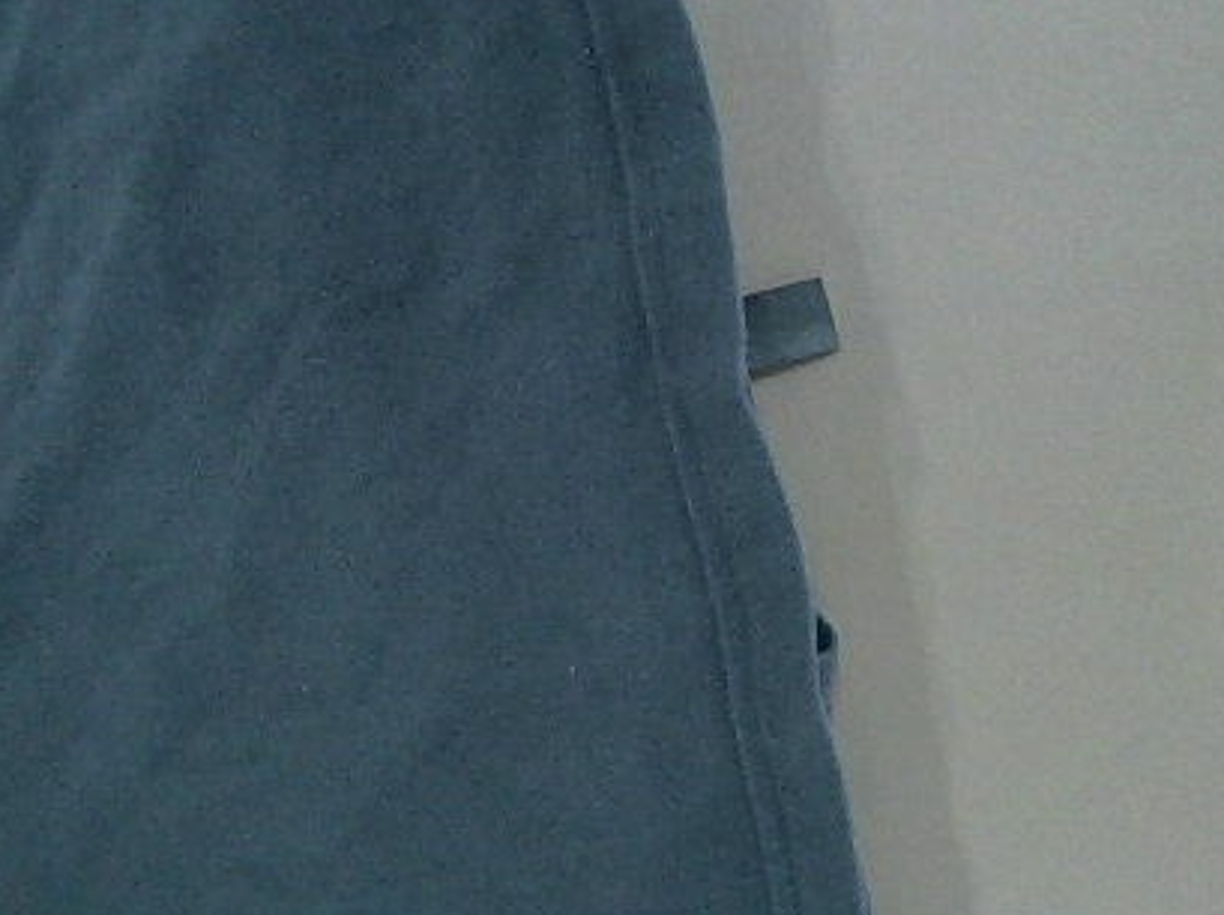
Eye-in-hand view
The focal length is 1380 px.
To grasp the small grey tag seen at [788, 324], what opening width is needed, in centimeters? The span of the small grey tag seen at [788, 324] from edge to edge is 1.8 centimeters.
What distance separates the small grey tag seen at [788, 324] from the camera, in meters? The small grey tag seen at [788, 324] sits 0.298 meters from the camera.
